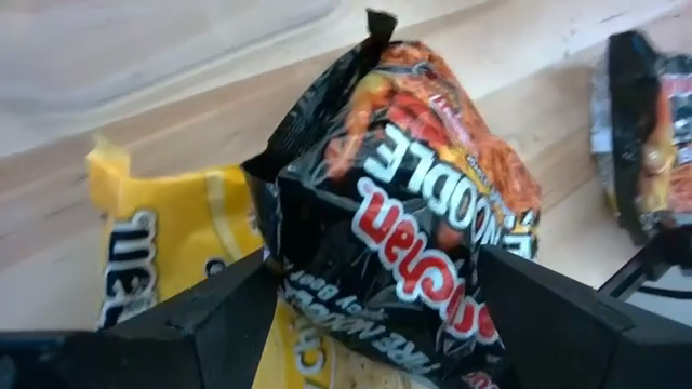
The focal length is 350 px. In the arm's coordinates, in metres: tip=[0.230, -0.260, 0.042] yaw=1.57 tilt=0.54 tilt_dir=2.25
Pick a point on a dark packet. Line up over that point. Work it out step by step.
Dark packet: at (390, 187)
Going straight down, the gripper lands at: (381, 258)
Offset right in the image ≈ -0.010 m (measured in the arm's xy plane; from this camera angle, the point appears right of the landing spot)
Offset up in the image ≈ 0.022 m
Image right, in the arm's axes = (cos(yaw), sin(yaw)) = (cos(1.57), sin(1.57)) = (0.001, 1.000)
Image up, in the arm's axes = (-sin(yaw), cos(yaw)) = (-1.000, 0.001)
Move = offset right × image right + offset up × image up = -0.010 × (0.001, 1.000) + 0.022 × (-1.000, 0.001) = (-0.022, -0.010) m
Goal = tip + move = (0.230, -0.260) + (-0.022, -0.010) = (0.208, -0.270) m
Distance to move = √((-0.022)² + (-0.010)²) = 0.024 m
Lined up to begin with (within 0.02 m)? 0.024 ≥ 0.02, so no
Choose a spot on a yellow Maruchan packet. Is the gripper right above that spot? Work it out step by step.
Yellow Maruchan packet: at (200, 241)
Going straight down, the gripper lands at: (381, 258)
Offset right in the image ≈ -0.051 m
Offset up in the image ≈ 0.005 m
Image right, in the arm's axes = (cos(yaw), sin(yaw)) = (cos(1.57), sin(1.57)) = (0.001, 1.000)
Image up, in the arm's axes = (-sin(yaw), cos(yaw)) = (-1.000, 0.001)
Move = offset right × image right + offset up × image up = -0.051 × (0.001, 1.000) + 0.005 × (-1.000, 0.001) = (-0.005, -0.051) m
Goal = tip + move = (0.230, -0.260) + (-0.005, -0.051) = (0.225, -0.311) m
Distance to move = √((-0.005)² + (-0.051)²) = 0.051 m
Lined up (within 0.02 m)? 0.051 ≥ 0.02, so no
